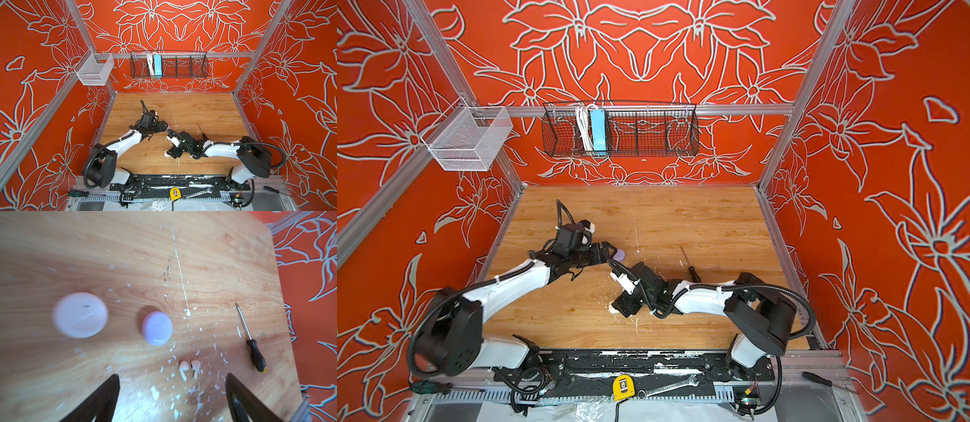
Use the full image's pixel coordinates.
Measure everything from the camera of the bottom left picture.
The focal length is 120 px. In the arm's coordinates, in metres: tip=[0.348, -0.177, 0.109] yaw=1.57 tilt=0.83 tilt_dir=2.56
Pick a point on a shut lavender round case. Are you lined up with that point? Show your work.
Shut lavender round case: at (157, 327)
Going straight down, the gripper lands at: (136, 361)
Offset right in the picture ≈ 0.022 m
Offset up in the picture ≈ 0.045 m
Picture right, in the arm's axes = (cos(yaw), sin(yaw)) = (cos(1.57), sin(1.57)) = (0.001, 1.000)
Picture up, in the arm's axes = (-sin(yaw), cos(yaw)) = (-1.000, 0.001)
Move = offset right × picture right + offset up × picture up = 0.022 × (0.001, 1.000) + 0.045 × (-1.000, 0.001) = (-0.045, 0.022) m
Target = tip + move = (0.348, -0.177) + (-0.045, 0.022) = (0.303, -0.155) m
Distance to move = √((-0.045)² + 0.022²) = 0.050 m
Lined up (within 0.02 m)? 0.050 ≥ 0.02, so no
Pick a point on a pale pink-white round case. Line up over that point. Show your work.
Pale pink-white round case: at (80, 315)
Going straight down, the gripper lands at: (136, 361)
Offset right in the picture ≈ -0.072 m
Offset up in the picture ≈ 0.055 m
Picture right, in the arm's axes = (cos(yaw), sin(yaw)) = (cos(1.57), sin(1.57)) = (0.001, 1.000)
Picture up, in the arm's axes = (-sin(yaw), cos(yaw)) = (-1.000, 0.001)
Move = offset right × picture right + offset up × picture up = -0.072 × (0.001, 1.000) + 0.055 × (-1.000, 0.001) = (-0.055, -0.072) m
Target = tip + move = (0.348, -0.177) + (-0.055, -0.072) = (0.293, -0.249) m
Distance to move = √((-0.055)² + (-0.072)²) = 0.091 m
Lined up to begin with (within 0.02 m)? 0.091 ≥ 0.02, so no
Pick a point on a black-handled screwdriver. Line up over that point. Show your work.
Black-handled screwdriver: at (255, 352)
Going straight down, the gripper lands at: (136, 361)
Offset right in the picture ≈ 0.311 m
Offset up in the picture ≈ -0.005 m, after correcting for the viewing angle (in raw pixels, the point is above the landing spot)
Picture right, in the arm's axes = (cos(yaw), sin(yaw)) = (cos(1.57), sin(1.57)) = (0.001, 1.000)
Picture up, in the arm's axes = (-sin(yaw), cos(yaw)) = (-1.000, 0.001)
Move = offset right × picture right + offset up × picture up = 0.311 × (0.001, 1.000) + (-0.005) × (-1.000, 0.001) = (0.005, 0.311) m
Target = tip + move = (0.348, -0.177) + (0.005, 0.311) = (0.353, 0.134) m
Distance to move = √(0.005² + 0.311²) = 0.311 m
Lined up to begin with (within 0.02 m)? 0.311 ≥ 0.02, so no
